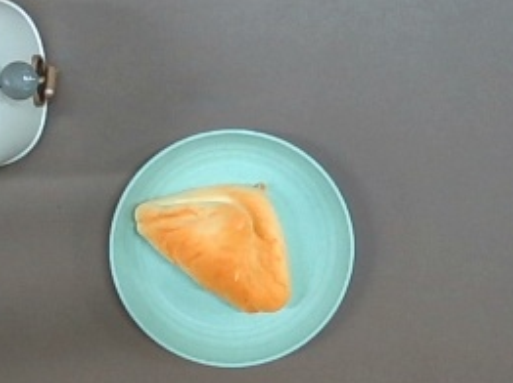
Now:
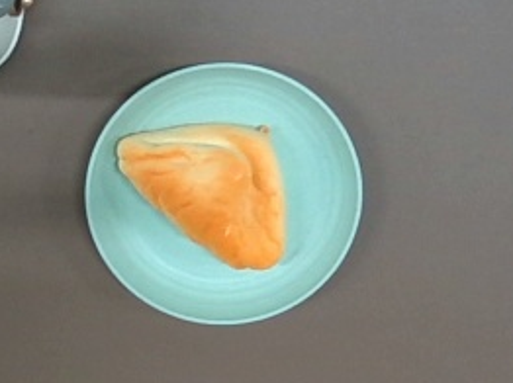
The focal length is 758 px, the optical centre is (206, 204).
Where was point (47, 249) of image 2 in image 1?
[80, 311]
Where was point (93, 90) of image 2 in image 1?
[110, 166]
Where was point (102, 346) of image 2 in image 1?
out of view
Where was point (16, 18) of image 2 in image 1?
[41, 107]
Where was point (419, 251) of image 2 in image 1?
[414, 284]
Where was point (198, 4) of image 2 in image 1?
[194, 85]
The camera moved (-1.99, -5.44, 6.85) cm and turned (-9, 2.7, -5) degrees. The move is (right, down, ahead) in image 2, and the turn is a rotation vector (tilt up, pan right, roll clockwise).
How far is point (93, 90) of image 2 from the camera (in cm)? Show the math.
Same point in image 1: (110, 166)
Lens distortion: small
Corrected for the turn = (110, 166) rotated by (9, -2.7, 5) degrees = (80, 34)
Shift in y = 34 - 90 = -56 px
Pixels from centre = 34 - 204 = -170 px
Depth = (focal length * move down - pixels from centre * move ahead) / shift = (758 * (-5.44) - (-170) * 6.85) / (-56) = (-4123.52 - (-1164.5)) / (-56) = -2959.02 / (-56) = 52.8 cm
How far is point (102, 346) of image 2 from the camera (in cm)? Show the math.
Same point in image 1: out of view, so can't triangulate
Depth by eye ~ 60.1 cm
